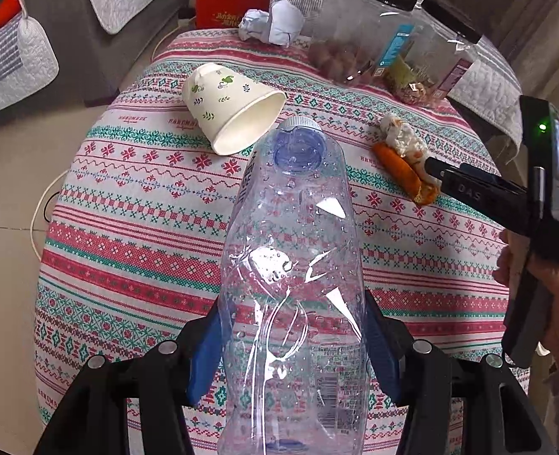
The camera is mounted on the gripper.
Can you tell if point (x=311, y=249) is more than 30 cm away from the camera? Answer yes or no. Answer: No
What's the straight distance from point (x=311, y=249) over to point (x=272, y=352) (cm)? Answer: 4.8 cm
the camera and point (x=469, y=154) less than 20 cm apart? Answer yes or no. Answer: No
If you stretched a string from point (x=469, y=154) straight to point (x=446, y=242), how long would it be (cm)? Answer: 18.1 cm
